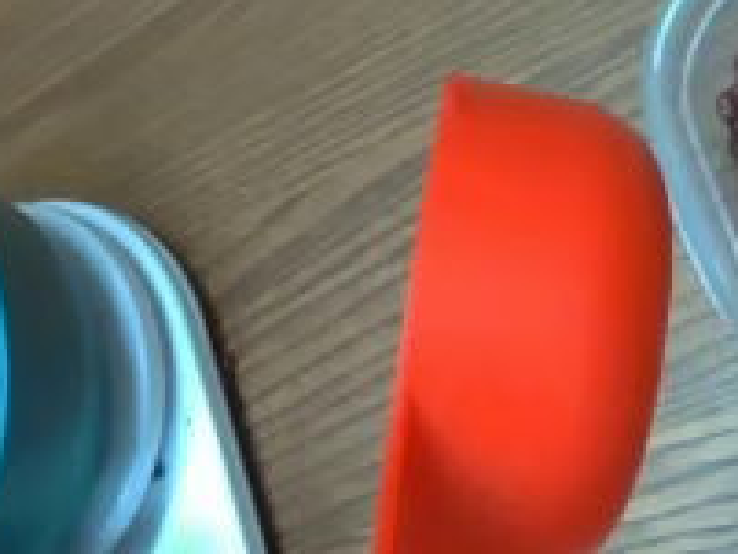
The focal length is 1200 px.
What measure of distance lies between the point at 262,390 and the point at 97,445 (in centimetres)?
6.2

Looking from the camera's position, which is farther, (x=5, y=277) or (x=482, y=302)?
(x=5, y=277)

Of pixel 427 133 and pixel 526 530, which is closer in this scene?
pixel 526 530

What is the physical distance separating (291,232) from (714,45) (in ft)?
0.57

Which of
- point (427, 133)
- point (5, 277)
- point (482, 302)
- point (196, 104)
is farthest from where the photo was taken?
point (196, 104)

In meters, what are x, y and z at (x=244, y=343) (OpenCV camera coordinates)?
(-0.044, 0.024, 0.424)

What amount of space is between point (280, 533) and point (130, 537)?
2.03 inches

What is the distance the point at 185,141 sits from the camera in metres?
0.45

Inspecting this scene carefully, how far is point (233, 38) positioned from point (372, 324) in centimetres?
12.6

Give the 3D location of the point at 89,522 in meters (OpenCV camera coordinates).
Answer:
(-0.092, 0.081, 0.393)

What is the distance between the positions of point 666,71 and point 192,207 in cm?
21.3

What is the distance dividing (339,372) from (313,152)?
79mm

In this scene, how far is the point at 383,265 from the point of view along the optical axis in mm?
399

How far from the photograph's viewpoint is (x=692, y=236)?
0.901 ft

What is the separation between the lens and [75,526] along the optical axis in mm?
387

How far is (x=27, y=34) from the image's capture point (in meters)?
0.50

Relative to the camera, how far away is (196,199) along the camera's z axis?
0.44m

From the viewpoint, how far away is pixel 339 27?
423mm

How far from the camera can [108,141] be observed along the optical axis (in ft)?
1.55

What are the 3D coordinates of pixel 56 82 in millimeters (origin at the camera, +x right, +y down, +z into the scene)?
(-126, -78, 491)

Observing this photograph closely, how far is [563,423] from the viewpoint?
117 millimetres

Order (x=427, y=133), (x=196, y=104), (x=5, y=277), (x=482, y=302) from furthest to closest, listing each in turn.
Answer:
(x=196, y=104) → (x=427, y=133) → (x=5, y=277) → (x=482, y=302)
